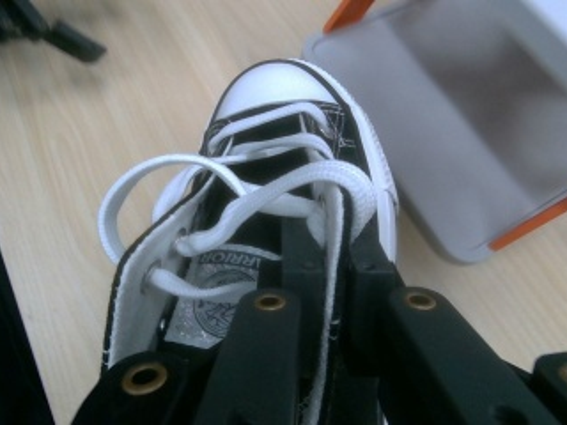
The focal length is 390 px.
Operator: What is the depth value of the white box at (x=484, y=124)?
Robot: 339 mm.
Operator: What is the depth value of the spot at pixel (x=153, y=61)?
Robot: 348 mm.
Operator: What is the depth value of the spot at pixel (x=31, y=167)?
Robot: 302 mm.
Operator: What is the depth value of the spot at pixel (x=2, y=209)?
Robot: 288 mm.
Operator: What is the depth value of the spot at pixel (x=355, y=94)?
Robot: 341 mm.
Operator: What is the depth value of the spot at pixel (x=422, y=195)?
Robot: 307 mm.
